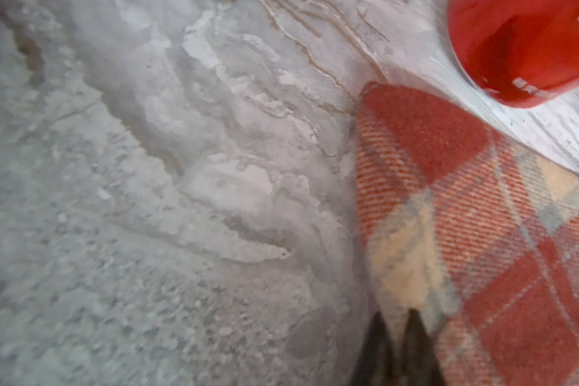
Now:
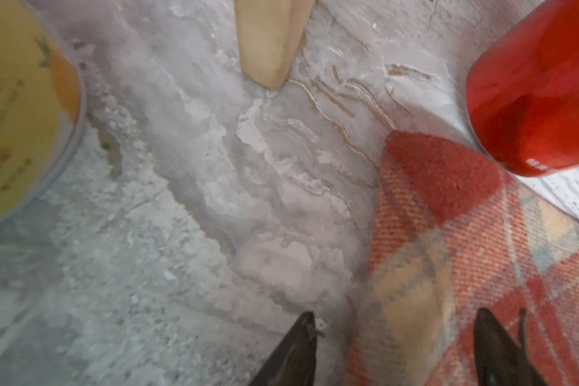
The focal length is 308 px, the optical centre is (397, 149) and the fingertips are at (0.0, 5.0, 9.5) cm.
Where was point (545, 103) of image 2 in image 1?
[533, 19]
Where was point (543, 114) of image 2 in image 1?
[530, 29]
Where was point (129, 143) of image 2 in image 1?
[53, 49]
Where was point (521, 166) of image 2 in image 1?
[508, 90]
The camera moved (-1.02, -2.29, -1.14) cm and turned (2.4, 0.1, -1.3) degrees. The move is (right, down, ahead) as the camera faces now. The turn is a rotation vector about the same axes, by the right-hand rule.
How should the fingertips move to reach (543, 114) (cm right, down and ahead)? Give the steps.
Match in image 1: (530, 29)
Lens distortion: small
With the camera's turn undone = (530, 29) rotated by (-2.4, -0.1, 1.3) degrees = (530, 47)
Disparity in y = 47 - 114 = -67 px
Pixels from centre = 47 - 149 = -102 px
Depth = (focal length · move down - pixels from centre · move ahead) / disparity = (308 · (-2.29) - (-102) · (-1.14)) / (-67) = (-705.32 - 116.28) / (-67) = -821.6 / (-67) = 12.3 cm
Right of the camera = (x - centre x) · depth / focal length = (543 - 397) · 12.3 / 308 = 5.8 cm
Down from the camera = (y - centre y) · depth / focal length = (114 - 149) · 12.3 / 308 = -1.4 cm
Offset = (right, down, depth) - fingertips = (5.8, -1.4, 12.3) - (0.0, 5.0, 9.5) = (5.8, -6.4, 2.8) cm
Is that point where the fingertips would close? no
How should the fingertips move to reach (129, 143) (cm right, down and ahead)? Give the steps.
Match in image 1: (53, 49)
Lens distortion: small
With the camera's turn undone = (53, 49) rotated by (-2.4, -0.1, 1.3) degrees = (58, 55)
Disparity in y = 55 - 143 = -88 px
Pixels from centre = 55 - 149 = -94 px
Depth = (focal length · move down - pixels from centre · move ahead) / disparity = (308 · (-2.29) - (-94) · (-1.14)) / (-88) = (-705.32 - 107.16) / (-88) = -812.48 / (-88) = 9.2 cm
Right of the camera = (x - centre x) · depth / focal length = (129 - 397) · 9.2 / 308 = -8.0 cm
Down from the camera = (y - centre y) · depth / focal length = (143 - 149) · 9.2 / 308 = -0.2 cm
Offset = (right, down, depth) - fingertips = (-8.0, -0.2, 9.2) - (0.0, 5.0, 9.5) = (-8.0, -5.2, -0.3) cm
Is that point where the fingertips would close? no
